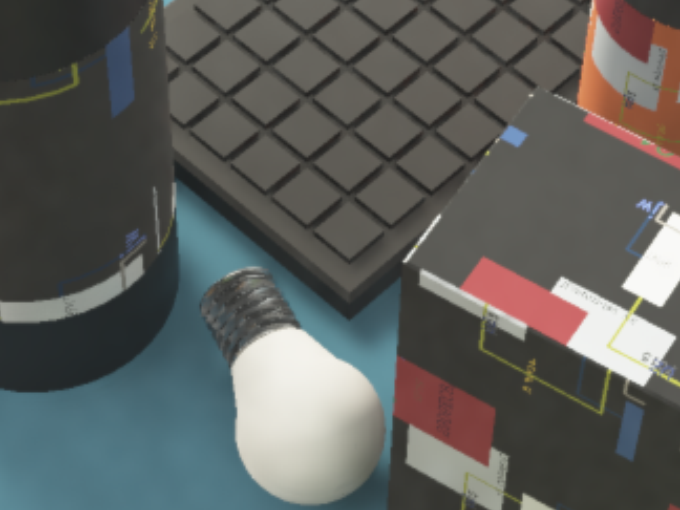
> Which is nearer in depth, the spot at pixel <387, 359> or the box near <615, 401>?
box near <615, 401>
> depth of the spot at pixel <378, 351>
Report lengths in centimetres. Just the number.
80.0
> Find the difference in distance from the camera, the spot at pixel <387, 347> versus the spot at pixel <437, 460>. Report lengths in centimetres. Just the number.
11.8
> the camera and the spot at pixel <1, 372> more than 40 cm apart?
Yep.
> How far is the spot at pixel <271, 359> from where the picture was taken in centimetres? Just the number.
75.3
